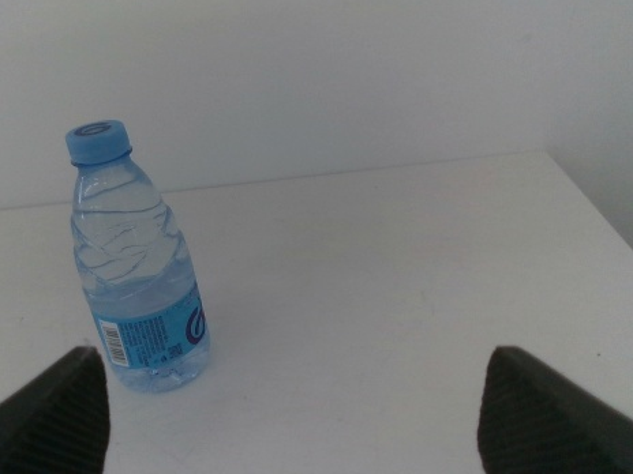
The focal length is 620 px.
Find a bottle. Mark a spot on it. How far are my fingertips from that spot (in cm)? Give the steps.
Where the fingertips would meet: at (296, 392), depth ≈ 11.9 cm
Bottle: at (138, 262), depth ≈ 34.2 cm
Forward = object depth - fingertip depth = 34.2 - 11.9 = 22.3 cm
Right of the fingertips ≈ -7.5 cm
Down from the fingertips ≈ -1.3 cm
Straight-line distance = sqrt(forward^2 + right^2 + down^2) = sqrt(22.3^2 + (-7.5)^2 + (-1.3)^2) = 23.6 cm
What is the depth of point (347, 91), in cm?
59.9
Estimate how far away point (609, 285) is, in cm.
42.8
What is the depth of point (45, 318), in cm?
47.6
